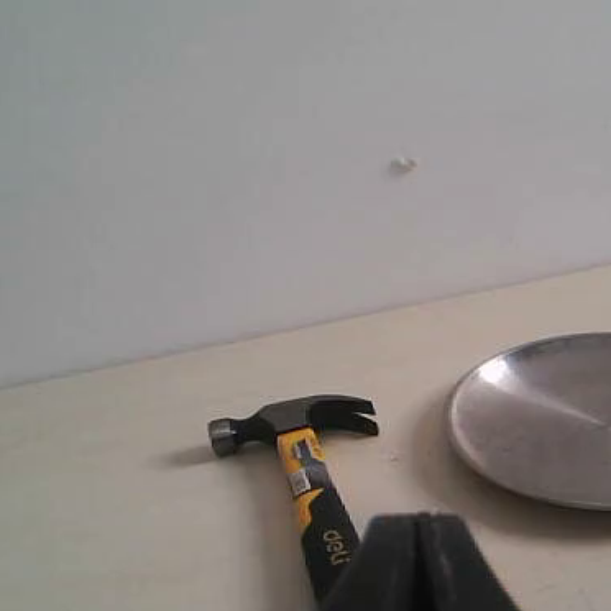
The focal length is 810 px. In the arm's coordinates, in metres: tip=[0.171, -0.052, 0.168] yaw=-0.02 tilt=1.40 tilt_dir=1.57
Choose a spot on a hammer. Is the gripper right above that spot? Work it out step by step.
Hammer: pixel (304, 477)
Going straight down, the gripper lands: below the image
Error right in the image ≈ -0.087 m
Error up in the image ≈ 0.275 m
Image right, in the arm's axes = (cos(yaw), sin(yaw)) = (cos(-0.02), sin(-0.02)) = (1.000, -0.020)
Image up, in the arm's axes = (-sin(yaw), cos(yaw)) = (0.020, 1.000)
Move = error right × image right + error up × image up = -0.087 × (1.000, -0.020) + 0.275 × (0.020, 1.000) = (-0.081, 0.277) m
New position = tip + move = (0.171, -0.052) + (-0.081, 0.277) = (0.090, 0.225) m
Distance to move = √((-0.081)² + 0.277²) = 0.289 m
Lined up (within 0.02 m)? 0.289 ≥ 0.02, so no
